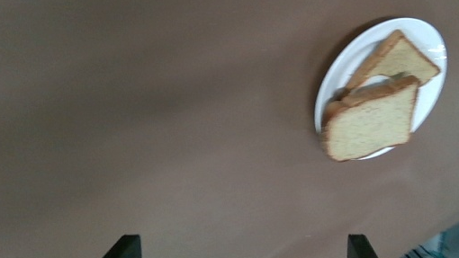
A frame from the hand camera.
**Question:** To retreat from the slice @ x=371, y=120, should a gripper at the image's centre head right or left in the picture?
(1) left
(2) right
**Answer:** (1)

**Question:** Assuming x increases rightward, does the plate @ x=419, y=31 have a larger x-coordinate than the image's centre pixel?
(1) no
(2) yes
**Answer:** (2)

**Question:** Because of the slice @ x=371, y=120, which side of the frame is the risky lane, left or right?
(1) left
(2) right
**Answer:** (2)

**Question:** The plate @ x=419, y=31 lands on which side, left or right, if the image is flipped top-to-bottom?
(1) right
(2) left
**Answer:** (1)

